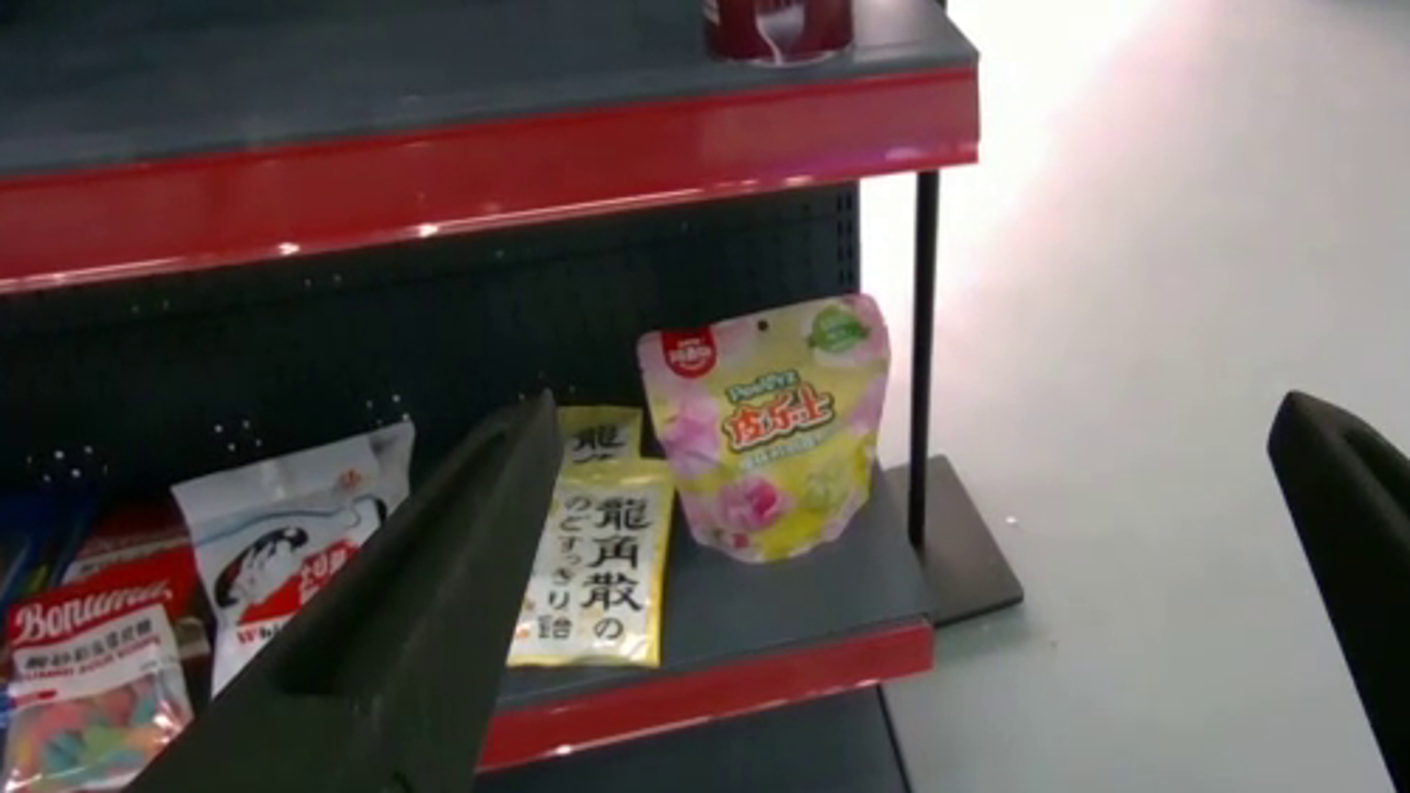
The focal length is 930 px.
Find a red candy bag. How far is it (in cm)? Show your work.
Pixel: (100, 698)
Opposite edges: (89, 789), (103, 575)
Size in pixels = √((103 - 89)² + (789 - 575)²) = 214 px
Physical size ≈ 15.3 cm
Depth = focal length × physical size / size in pixels = 930 × 15.3 / 214 = 66.5 cm
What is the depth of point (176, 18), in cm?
46.2
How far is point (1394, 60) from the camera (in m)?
2.566
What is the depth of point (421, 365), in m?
0.790
